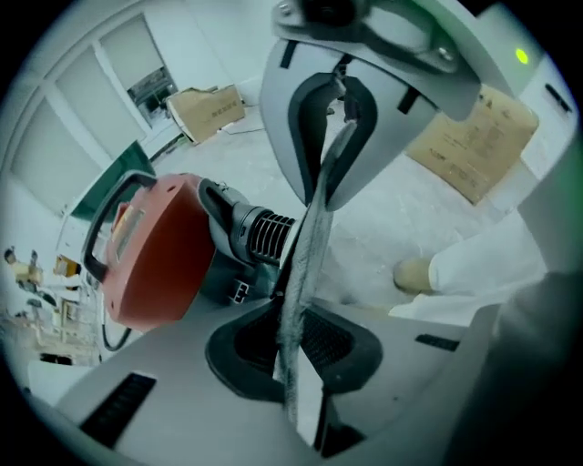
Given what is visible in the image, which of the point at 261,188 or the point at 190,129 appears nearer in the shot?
the point at 261,188

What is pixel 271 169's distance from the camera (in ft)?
2.563

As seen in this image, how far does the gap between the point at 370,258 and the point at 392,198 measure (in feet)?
1.070

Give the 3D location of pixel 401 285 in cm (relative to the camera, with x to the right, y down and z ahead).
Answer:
(39.2, 19.2, 38.9)

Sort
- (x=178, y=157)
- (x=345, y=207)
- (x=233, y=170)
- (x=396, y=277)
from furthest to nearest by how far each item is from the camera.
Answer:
(x=178, y=157), (x=233, y=170), (x=345, y=207), (x=396, y=277)

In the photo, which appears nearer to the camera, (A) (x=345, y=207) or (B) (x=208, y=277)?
(B) (x=208, y=277)

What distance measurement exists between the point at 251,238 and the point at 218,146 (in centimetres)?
148.1

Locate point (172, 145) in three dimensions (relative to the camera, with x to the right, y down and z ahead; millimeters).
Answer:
(-2111, -1549, 1783)

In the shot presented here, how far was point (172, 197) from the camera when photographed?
9.5 centimetres

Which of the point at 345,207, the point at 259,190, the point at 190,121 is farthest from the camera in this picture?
the point at 190,121

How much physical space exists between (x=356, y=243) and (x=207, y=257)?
49.7cm

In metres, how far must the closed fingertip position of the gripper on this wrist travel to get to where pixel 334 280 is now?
0.386

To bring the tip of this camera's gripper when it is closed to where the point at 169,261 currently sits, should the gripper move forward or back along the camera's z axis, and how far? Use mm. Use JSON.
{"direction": "back", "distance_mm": 21}

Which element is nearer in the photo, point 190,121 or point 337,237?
point 337,237

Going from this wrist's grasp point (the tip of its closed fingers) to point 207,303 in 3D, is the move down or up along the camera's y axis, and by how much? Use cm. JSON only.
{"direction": "down", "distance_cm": 2.4}

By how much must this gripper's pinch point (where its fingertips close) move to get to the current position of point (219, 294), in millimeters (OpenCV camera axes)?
(-86, 17, 24)

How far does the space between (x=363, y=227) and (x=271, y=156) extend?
732 millimetres

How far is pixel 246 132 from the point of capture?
3.864ft

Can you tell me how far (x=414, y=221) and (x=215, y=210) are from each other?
70.9 centimetres

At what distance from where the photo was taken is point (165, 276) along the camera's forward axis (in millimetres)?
86

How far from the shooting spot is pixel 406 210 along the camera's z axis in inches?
20.06

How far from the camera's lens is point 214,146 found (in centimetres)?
117.8

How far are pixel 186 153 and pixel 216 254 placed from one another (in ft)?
6.351

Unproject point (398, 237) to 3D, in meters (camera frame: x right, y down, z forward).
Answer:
(0.433, 0.025, 0.466)

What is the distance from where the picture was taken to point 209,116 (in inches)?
47.60

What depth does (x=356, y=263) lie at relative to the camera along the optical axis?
0.456 m

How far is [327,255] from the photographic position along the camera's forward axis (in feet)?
1.609
